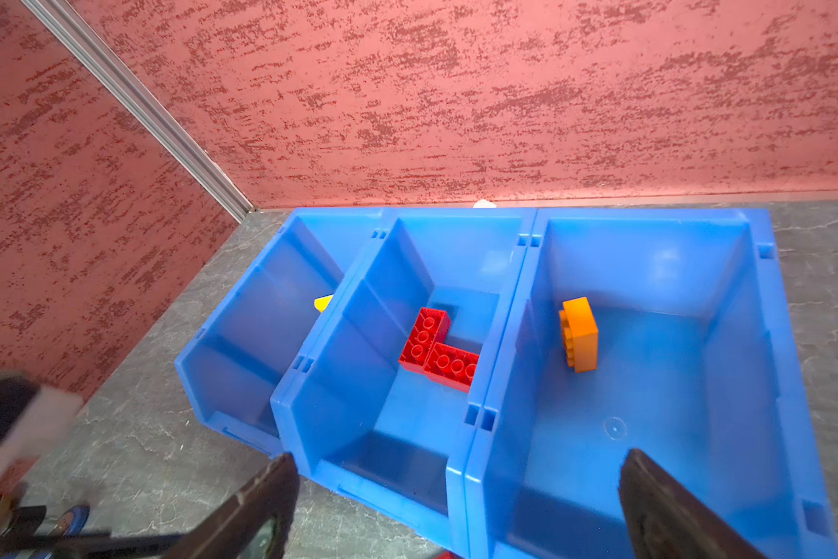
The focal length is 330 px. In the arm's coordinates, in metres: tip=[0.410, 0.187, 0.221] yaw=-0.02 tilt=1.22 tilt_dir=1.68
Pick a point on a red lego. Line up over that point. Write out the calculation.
Red lego: pixel (431, 324)
Going straight down, the gripper lands at: (539, 548)
Gap right in the image ≈ -0.079 m
Gap up in the image ≈ 0.180 m
Image right, in the arm's axes = (cos(yaw), sin(yaw)) = (cos(-0.02), sin(-0.02)) = (1.000, -0.020)
Image up, in the arm's axes = (-sin(yaw), cos(yaw)) = (0.020, 1.000)
Move = gap right · image right + gap up · image up = -0.079 · (1.000, -0.020) + 0.180 · (0.020, 1.000) = (-0.075, 0.182) m
Target = tip + move = (0.410, 0.187) + (-0.075, 0.182) = (0.335, 0.369) m
Length of the move = √((-0.075)² + 0.182²) = 0.197 m
Lined up to begin with (within 0.02 m)? 0.197 ≥ 0.02, so no
